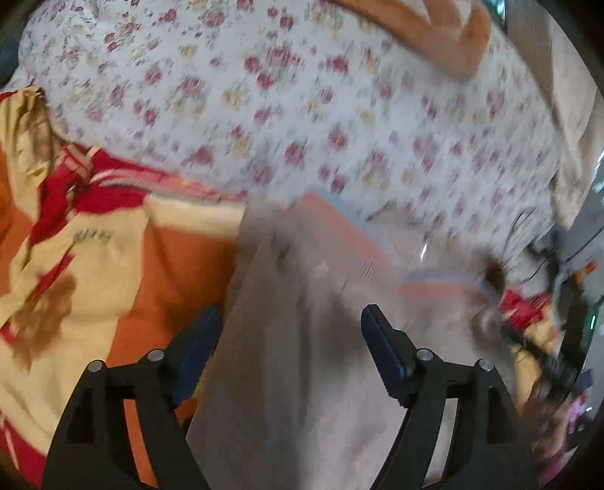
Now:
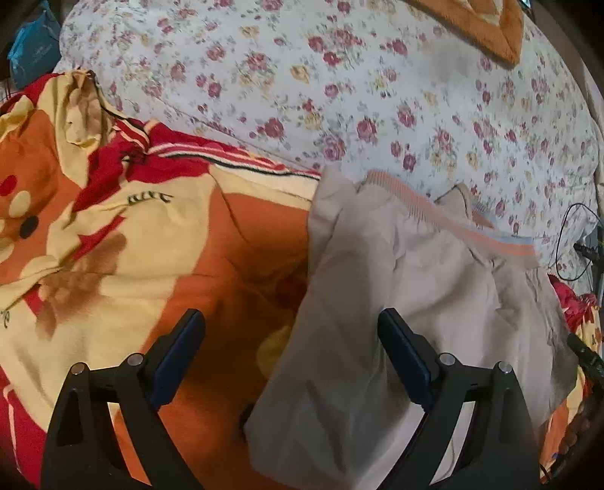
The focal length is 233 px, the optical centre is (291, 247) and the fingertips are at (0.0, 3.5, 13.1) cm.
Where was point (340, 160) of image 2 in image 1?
[266, 186]
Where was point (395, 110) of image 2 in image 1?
[326, 132]
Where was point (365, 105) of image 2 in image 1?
[295, 129]
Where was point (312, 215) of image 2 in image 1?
[238, 248]
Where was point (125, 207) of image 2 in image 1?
[73, 244]
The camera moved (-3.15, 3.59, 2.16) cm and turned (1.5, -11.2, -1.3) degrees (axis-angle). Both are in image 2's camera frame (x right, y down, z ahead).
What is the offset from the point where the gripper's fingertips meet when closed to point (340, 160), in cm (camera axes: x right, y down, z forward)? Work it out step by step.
Same point in image 1: (266, 186)
Lens distortion: too large to triangulate
Depth ≈ 26.1 cm
Right of the camera ≈ 5.9 cm
Down from the camera ≈ -10.5 cm
From the fingertips = (right, down, depth) - fingertips = (5.9, -10.5, 26.1) - (0.0, 3.5, 13.1) = (5.9, -14.0, 13.0) cm
If I closed now, would that point be between the fingertips? no
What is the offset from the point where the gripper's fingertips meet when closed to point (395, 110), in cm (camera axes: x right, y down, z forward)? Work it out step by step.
Same point in image 1: (326, 132)
Lens distortion: too large to triangulate
Depth ≈ 22.8 cm
Right of the camera ≈ 12.7 cm
Down from the camera ≈ -16.8 cm
From the fingertips = (right, down, depth) - fingertips = (12.7, -16.8, 22.8) - (0.0, 3.5, 13.1) = (12.7, -20.3, 9.7) cm
If I closed now, would that point be between the fingertips? no
